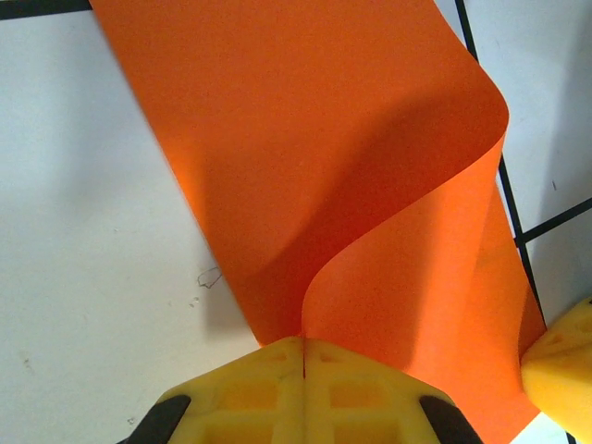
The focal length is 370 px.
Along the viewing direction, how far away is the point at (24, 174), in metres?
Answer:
Roughly 0.078 metres.
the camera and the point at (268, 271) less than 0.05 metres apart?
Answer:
No.
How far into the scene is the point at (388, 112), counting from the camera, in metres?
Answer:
Roughly 0.110 metres.
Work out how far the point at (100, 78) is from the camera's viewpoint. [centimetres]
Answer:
Roughly 8.4 centimetres.
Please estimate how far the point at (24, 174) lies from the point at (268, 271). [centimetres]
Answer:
Roughly 6.0 centimetres.
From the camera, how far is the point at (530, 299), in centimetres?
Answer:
Roughly 13.4 centimetres.
